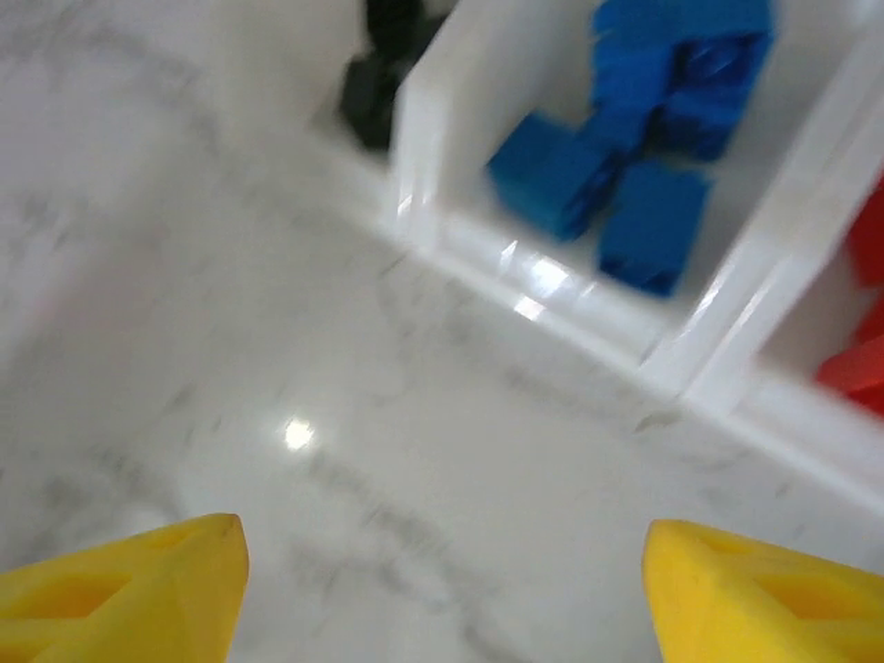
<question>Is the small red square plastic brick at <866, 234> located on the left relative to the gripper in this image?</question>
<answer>no</answer>
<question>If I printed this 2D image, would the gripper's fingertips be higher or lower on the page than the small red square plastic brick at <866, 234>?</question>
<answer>The gripper's fingertips are lower in the 2D image.</answer>
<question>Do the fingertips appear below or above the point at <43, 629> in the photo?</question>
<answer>In the photo, the fingertips are above the point at <43, 629>.</answer>
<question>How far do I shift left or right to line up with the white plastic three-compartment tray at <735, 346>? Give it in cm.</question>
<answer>It's 8.7 cm right.</answer>
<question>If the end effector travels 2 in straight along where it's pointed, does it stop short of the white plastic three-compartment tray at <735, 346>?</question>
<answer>yes</answer>
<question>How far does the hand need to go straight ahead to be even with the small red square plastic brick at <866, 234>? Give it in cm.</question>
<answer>Looks like 12.8 cm.</answer>
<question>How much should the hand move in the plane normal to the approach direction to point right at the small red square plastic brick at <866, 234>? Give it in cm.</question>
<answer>You'd move 15.4 cm right and 2.3 cm up.</answer>
